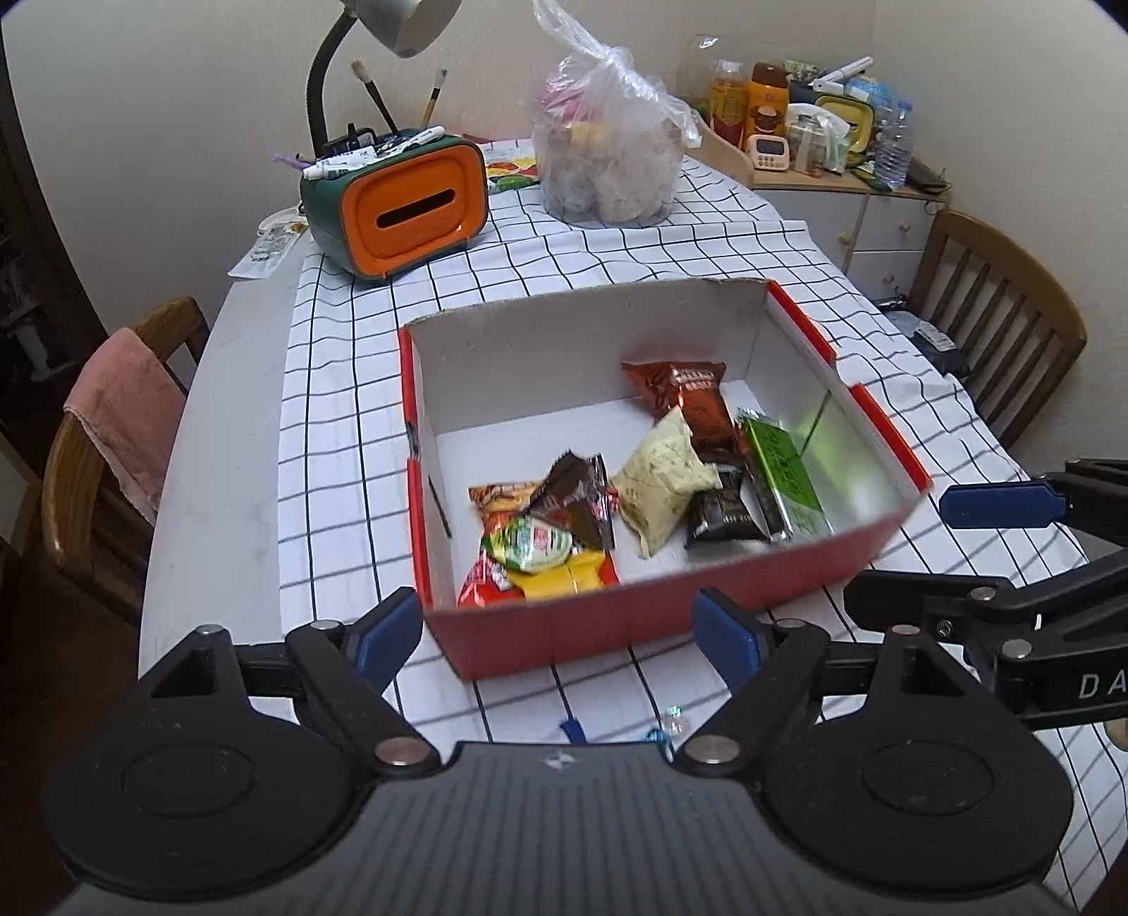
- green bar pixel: (783, 480)
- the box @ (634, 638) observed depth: 28.8 cm.
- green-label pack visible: Yes.
